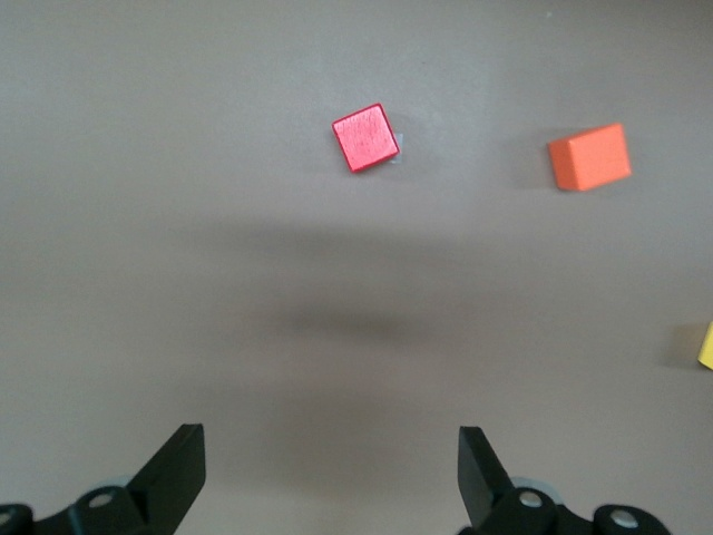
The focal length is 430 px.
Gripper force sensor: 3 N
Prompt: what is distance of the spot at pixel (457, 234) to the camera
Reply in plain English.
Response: Relative to the camera, the spot at pixel (457, 234) sits at a depth of 46.4 cm.

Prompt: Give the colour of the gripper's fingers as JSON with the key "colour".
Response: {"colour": "black"}

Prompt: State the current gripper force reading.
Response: 3 N

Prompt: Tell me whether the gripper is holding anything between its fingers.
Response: No, there is nothing between the gripper's fingers.

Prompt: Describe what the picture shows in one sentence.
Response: A two-fingered black gripper is above a plain grey surface with a red block, an orange block and part of a yellow object at the right edge.

